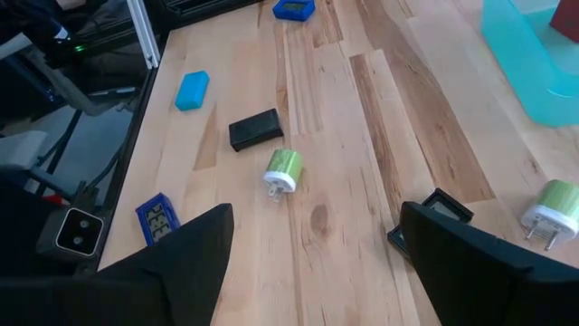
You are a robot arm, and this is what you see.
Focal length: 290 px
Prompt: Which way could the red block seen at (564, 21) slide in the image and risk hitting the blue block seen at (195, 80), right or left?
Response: left

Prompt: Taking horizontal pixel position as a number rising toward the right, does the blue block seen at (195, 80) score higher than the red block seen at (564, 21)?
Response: no

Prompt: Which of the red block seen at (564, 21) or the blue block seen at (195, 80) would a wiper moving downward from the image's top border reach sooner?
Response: the red block

